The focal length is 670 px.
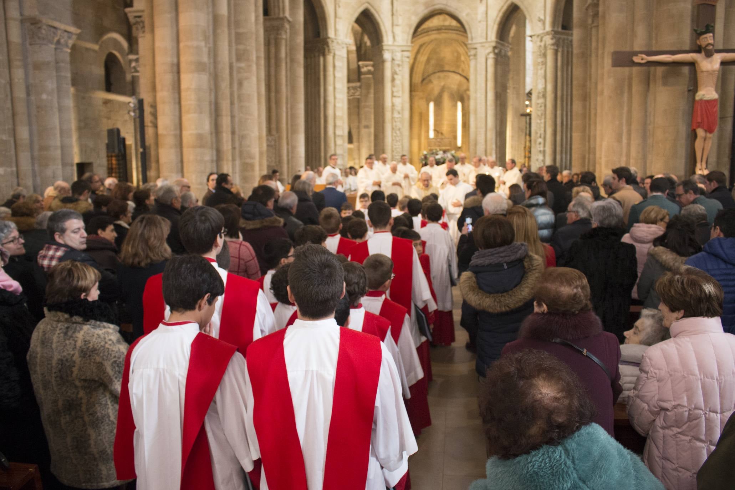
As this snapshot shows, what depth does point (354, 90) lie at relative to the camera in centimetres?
3325

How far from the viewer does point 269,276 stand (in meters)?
4.74

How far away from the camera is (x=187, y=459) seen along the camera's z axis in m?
2.70

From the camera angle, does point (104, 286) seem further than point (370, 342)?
Yes

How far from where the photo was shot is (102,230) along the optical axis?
17.5 feet

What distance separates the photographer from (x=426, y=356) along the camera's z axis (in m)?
5.52

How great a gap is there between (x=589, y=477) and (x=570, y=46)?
24617 millimetres

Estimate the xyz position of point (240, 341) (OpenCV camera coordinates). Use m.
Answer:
(-0.65, 0.49, 3.44)

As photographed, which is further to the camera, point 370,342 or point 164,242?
point 164,242

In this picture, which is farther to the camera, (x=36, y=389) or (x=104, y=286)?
(x=104, y=286)

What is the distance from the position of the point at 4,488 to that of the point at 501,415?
2472 mm

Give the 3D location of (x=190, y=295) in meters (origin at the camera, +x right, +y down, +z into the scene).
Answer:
(-0.72, 0.20, 2.72)

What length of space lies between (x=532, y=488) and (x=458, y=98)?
36011 millimetres

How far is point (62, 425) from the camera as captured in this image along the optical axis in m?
3.42

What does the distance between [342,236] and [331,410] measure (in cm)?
395

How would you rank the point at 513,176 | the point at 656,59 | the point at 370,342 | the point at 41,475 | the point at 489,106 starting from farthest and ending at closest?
1. the point at 489,106
2. the point at 513,176
3. the point at 656,59
4. the point at 41,475
5. the point at 370,342

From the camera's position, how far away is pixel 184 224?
3.62 m

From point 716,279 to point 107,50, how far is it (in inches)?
766

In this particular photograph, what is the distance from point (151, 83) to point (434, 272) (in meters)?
7.98

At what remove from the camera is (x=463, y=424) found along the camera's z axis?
5195 mm

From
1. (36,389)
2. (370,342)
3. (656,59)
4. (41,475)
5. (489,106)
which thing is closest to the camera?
(370,342)

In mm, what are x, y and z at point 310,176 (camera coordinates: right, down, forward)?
(-1030, -1241, 12188)

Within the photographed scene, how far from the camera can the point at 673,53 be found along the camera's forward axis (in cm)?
1154
